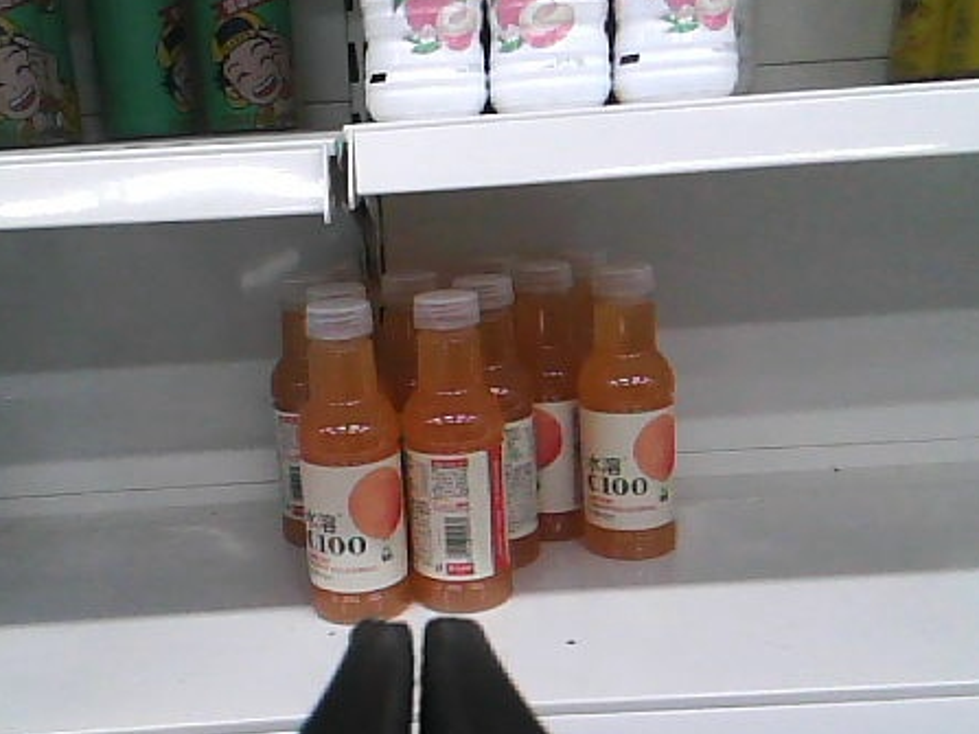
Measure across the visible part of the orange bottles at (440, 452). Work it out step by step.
True size ≈ 5.5 cm
Edges: (408, 455), (500, 448)
Size in the image = √((500 - 408)² + (455 - 448)²) = 92 px
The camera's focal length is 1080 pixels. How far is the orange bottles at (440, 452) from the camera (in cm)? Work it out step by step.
Depth = focal length × true size / size in the image = 1080 × 5.5 / 92 = 64.6 cm
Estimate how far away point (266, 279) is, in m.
0.849
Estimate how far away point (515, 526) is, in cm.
71.5
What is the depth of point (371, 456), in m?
0.642
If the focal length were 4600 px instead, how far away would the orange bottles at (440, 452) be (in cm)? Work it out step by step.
Depth = focal length × true size / size in the image = 4600 × 5.5 / 92 = 275.0 cm
